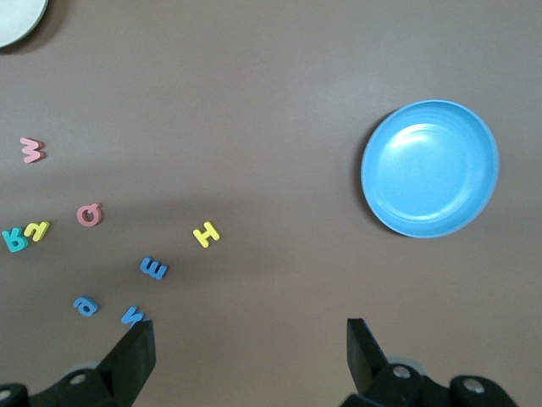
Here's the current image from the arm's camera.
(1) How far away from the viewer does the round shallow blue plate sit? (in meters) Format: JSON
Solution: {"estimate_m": 0.482}
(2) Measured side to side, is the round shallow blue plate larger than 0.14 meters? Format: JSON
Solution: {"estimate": true}
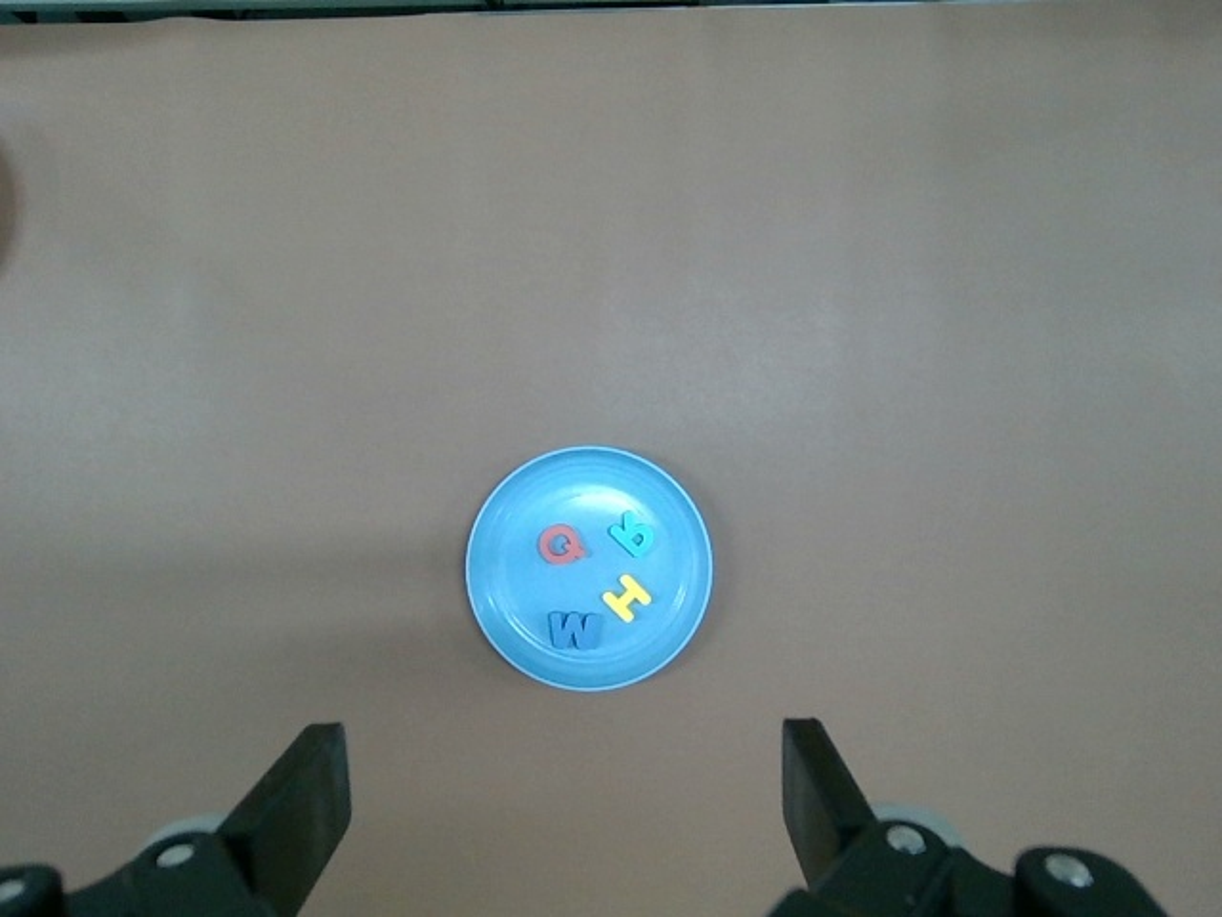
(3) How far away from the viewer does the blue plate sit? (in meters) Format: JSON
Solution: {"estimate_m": 0.612}
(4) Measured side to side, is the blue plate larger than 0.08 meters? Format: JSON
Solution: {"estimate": true}
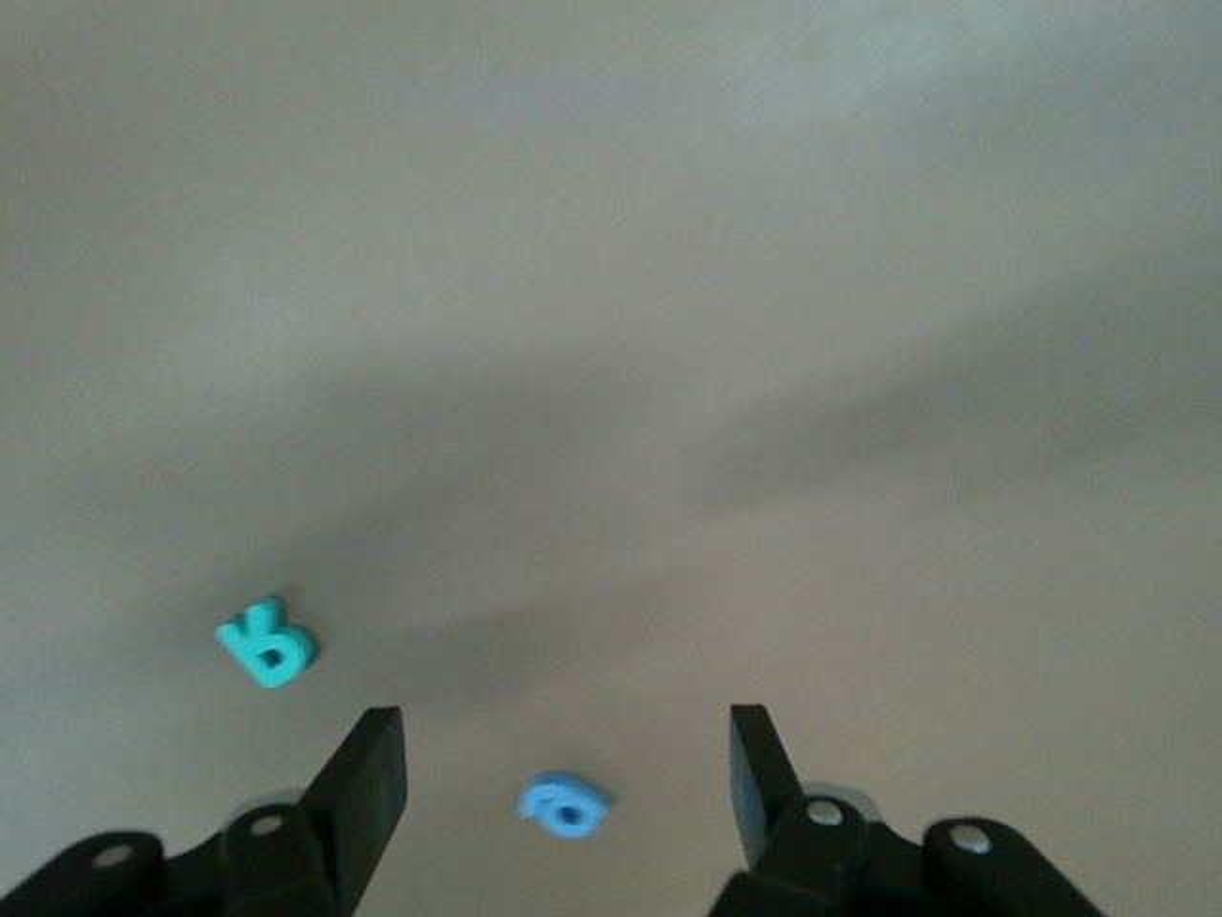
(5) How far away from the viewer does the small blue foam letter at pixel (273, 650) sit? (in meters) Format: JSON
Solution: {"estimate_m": 0.310}
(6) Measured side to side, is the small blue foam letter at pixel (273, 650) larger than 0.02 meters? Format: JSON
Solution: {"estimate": true}
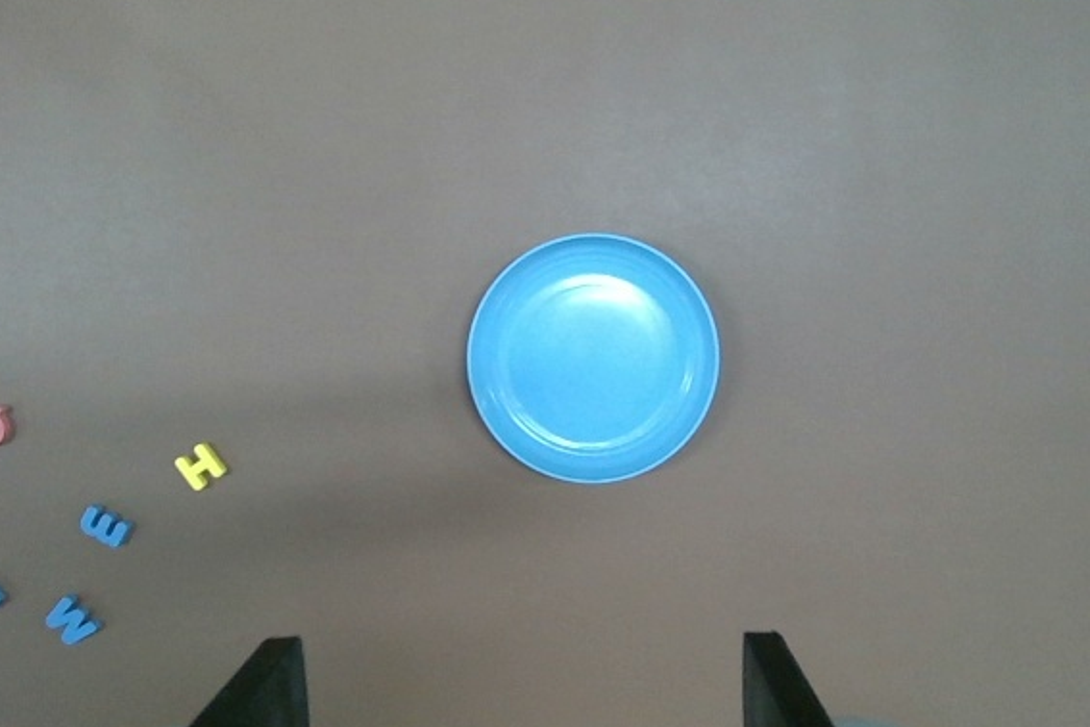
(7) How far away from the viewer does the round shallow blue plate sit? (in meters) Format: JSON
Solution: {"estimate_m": 0.603}
